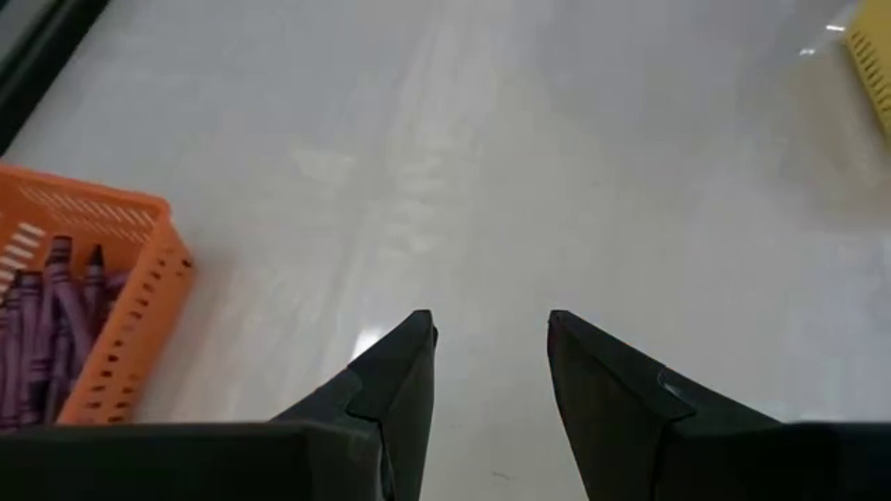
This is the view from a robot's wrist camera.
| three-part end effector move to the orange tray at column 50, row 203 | 0.220 m left, 0.001 m up and 0.131 m forward |
